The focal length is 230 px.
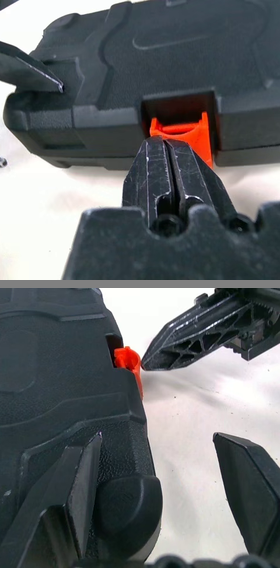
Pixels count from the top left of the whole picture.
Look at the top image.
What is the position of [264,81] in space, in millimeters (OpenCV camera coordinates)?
(55, -26, 100)

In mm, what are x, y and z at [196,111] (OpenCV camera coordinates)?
(28, -14, 114)

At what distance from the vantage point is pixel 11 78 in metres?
0.148

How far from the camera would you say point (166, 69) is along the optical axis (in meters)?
0.124

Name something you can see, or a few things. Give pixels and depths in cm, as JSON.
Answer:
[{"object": "orange latch", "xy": [182, 133], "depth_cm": 11.3}]

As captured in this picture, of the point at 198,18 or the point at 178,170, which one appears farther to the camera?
the point at 198,18

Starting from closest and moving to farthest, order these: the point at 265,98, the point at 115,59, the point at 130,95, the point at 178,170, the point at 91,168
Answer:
the point at 178,170 < the point at 265,98 < the point at 130,95 < the point at 115,59 < the point at 91,168

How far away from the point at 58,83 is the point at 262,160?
0.415 feet

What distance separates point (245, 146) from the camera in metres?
0.119

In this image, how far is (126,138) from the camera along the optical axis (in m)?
0.124

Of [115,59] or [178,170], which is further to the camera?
[115,59]

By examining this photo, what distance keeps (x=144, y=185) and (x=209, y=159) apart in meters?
0.060

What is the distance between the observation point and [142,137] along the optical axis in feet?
0.396

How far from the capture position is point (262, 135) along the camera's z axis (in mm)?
111

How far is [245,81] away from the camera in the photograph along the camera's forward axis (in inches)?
4.08

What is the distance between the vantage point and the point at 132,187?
2.66 inches

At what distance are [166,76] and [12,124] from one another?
0.322 feet

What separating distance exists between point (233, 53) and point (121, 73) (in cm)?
6.1
